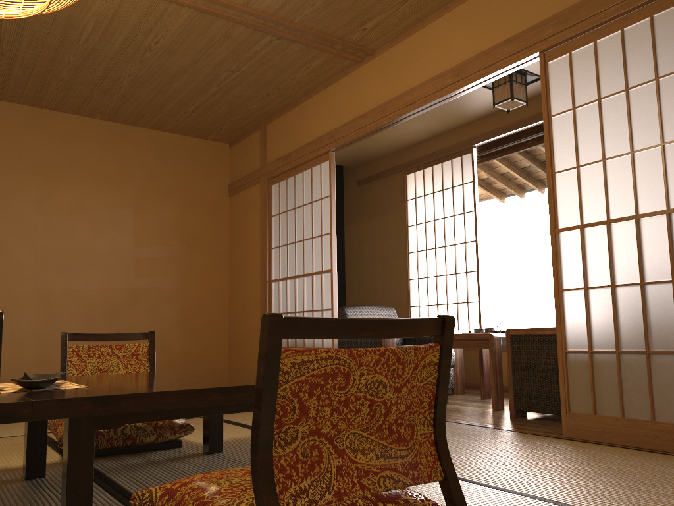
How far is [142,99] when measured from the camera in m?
4.91

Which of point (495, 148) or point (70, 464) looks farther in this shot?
point (495, 148)

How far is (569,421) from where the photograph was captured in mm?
2780

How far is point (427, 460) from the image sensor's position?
4.17 ft

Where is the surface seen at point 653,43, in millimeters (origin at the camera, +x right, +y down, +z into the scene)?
(1390, -973, 2566)

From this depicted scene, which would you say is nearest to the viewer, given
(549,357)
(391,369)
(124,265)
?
(391,369)

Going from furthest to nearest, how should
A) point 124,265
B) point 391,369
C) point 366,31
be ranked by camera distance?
point 124,265 > point 366,31 > point 391,369

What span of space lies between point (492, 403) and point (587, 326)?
1.62 metres

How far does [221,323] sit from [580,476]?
4275 mm

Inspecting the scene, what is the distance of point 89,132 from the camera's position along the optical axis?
5.27m

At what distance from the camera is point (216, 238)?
5.88 meters

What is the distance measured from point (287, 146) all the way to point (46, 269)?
230 cm

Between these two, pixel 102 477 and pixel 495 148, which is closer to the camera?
pixel 102 477

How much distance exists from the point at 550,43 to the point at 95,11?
267 cm

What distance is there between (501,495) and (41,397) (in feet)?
4.48

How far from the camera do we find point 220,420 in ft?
8.49

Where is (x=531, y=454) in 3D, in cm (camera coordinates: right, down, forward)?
(81, 79, 242)

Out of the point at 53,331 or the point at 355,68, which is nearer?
the point at 355,68

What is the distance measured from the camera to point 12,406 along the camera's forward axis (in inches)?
55.9

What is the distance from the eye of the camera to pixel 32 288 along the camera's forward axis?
16.0ft

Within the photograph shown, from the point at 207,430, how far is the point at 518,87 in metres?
3.07

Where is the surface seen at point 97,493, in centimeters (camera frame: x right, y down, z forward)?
(-79, 76, 193)

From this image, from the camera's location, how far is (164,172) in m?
5.63
